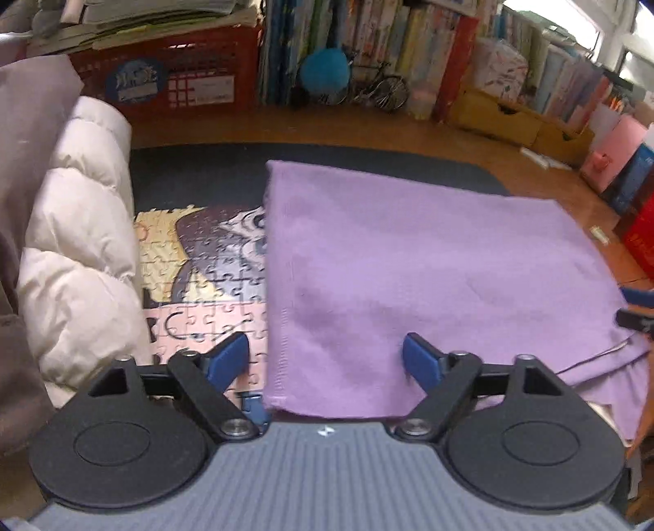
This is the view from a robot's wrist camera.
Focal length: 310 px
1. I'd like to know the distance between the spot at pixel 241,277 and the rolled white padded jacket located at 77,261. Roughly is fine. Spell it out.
one hundred seven millimetres
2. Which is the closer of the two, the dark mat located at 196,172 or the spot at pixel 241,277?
the spot at pixel 241,277
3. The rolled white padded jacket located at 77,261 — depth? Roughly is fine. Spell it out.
one hundred millimetres
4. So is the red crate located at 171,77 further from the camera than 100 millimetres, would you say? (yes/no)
yes
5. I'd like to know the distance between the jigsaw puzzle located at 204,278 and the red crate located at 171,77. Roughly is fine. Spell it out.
three hundred forty millimetres
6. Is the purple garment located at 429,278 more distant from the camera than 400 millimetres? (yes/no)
no
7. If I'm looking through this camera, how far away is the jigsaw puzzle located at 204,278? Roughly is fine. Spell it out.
one hundred eighty-seven millimetres
